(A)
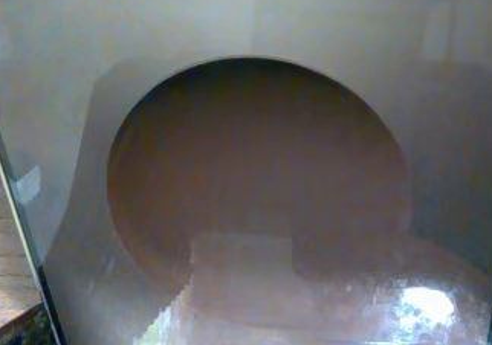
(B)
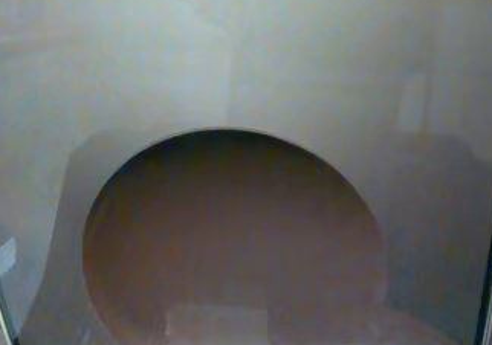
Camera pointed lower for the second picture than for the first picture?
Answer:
No.
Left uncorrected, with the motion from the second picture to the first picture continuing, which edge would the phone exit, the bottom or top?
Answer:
Top.
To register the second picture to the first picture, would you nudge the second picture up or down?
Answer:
Up.
